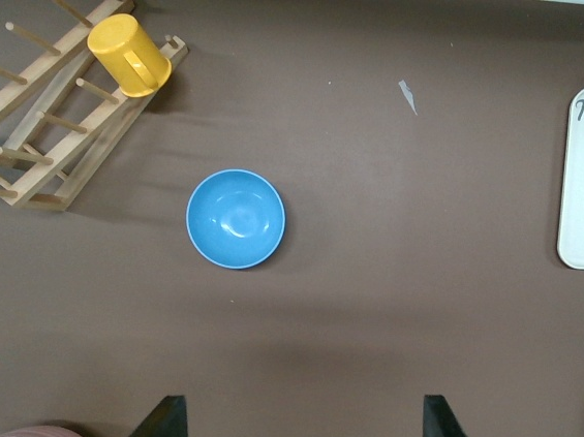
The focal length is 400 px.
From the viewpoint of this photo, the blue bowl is 57.8 centimeters away.
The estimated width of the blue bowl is 13.5 centimeters.
